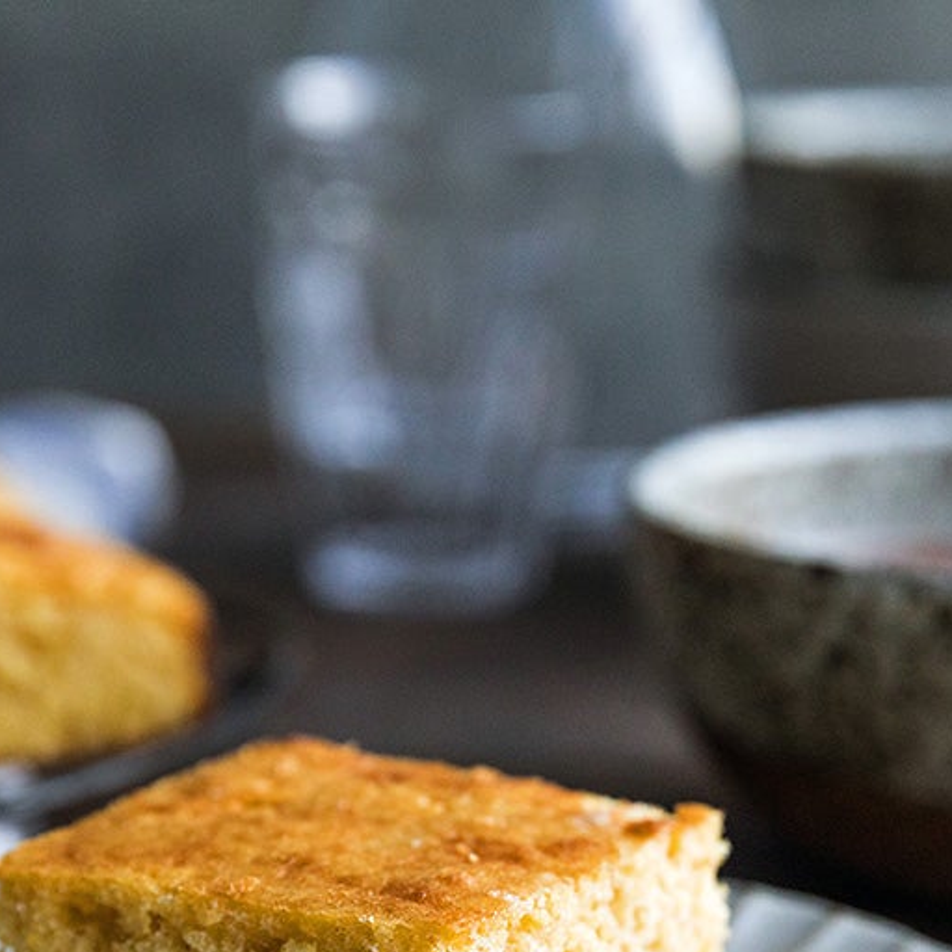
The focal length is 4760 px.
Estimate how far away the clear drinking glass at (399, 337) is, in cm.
103.7
